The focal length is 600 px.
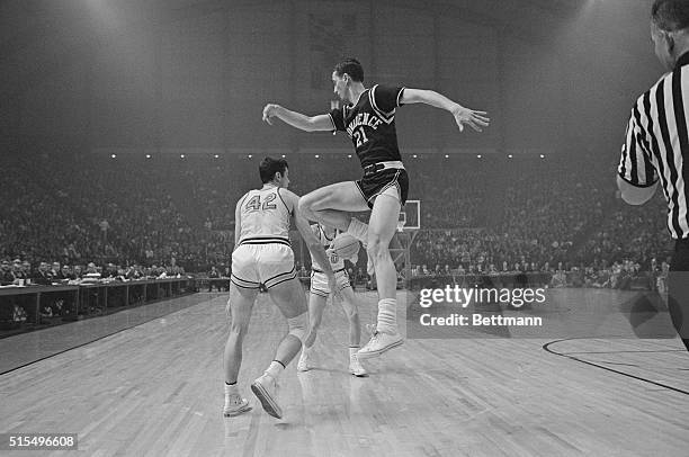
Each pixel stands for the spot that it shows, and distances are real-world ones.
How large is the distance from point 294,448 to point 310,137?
87.2 ft

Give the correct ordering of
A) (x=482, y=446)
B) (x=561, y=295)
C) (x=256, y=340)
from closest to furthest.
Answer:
(x=482, y=446)
(x=256, y=340)
(x=561, y=295)

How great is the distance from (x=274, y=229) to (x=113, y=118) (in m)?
26.4

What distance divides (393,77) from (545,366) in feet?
78.5

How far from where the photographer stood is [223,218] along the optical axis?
2873 centimetres

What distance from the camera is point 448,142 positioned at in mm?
29406

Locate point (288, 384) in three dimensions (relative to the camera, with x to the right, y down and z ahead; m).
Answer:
(-0.45, 1.27, 4.91)

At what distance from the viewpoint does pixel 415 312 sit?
45.8 ft

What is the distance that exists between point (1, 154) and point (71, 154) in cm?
291

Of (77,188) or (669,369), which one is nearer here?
(669,369)

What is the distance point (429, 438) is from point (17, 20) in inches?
980

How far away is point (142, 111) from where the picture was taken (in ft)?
90.8

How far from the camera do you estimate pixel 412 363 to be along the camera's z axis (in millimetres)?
6125

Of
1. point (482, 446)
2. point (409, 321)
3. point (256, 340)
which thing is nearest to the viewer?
point (482, 446)

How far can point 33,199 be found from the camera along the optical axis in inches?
1003

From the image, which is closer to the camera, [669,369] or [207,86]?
[669,369]

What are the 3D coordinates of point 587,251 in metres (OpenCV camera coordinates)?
(9.96, 0.95, 24.77)

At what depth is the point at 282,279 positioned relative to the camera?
3.72 metres

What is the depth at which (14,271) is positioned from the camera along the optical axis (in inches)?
432

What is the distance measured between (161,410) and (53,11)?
76.9ft

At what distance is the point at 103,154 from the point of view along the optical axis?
2847 centimetres

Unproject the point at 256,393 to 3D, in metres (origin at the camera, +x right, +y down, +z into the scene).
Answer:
(-0.50, 0.93, 3.39)
